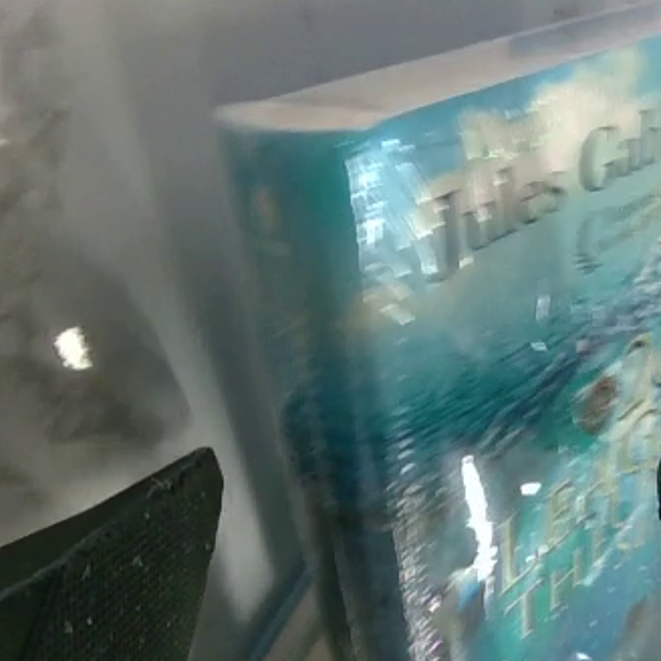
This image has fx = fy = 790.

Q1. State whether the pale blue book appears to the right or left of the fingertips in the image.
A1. Right.

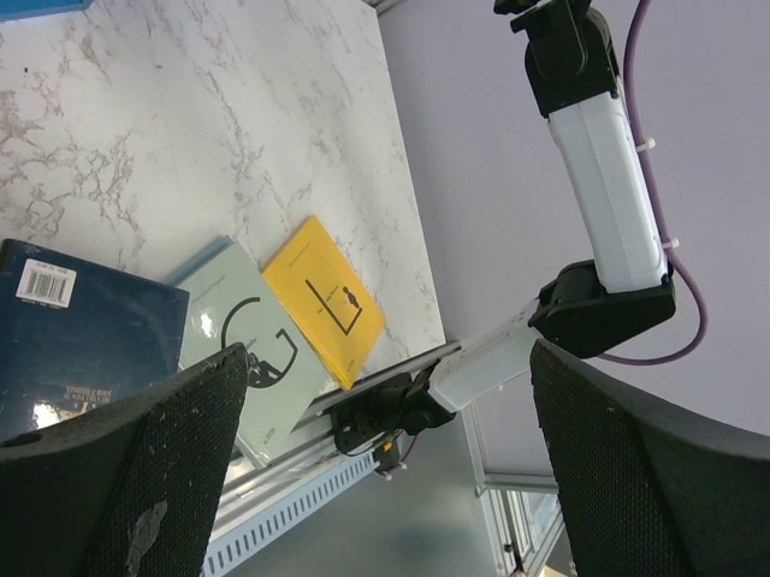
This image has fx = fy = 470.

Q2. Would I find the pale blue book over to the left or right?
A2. Left.

